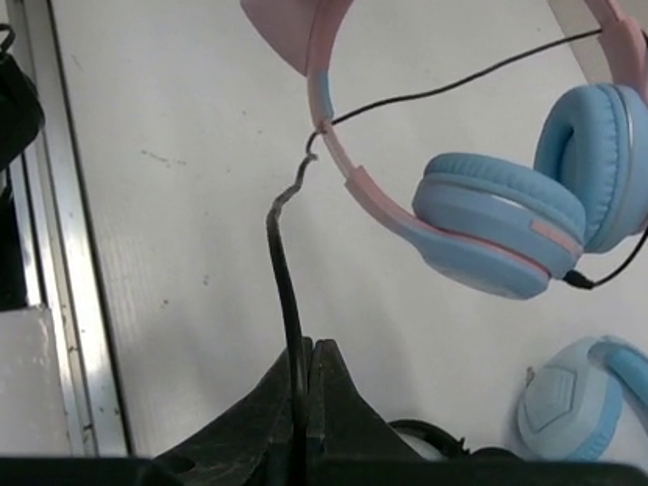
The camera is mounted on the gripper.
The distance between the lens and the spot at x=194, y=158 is 579 millimeters.
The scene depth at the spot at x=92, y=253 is 508 millimeters.
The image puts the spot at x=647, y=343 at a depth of 694 millimeters.
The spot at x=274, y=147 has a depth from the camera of 618 millimeters.
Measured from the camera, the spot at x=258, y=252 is 559 millimeters away.
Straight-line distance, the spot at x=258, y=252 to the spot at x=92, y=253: 141 millimeters.
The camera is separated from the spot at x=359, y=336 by 559 millimeters.
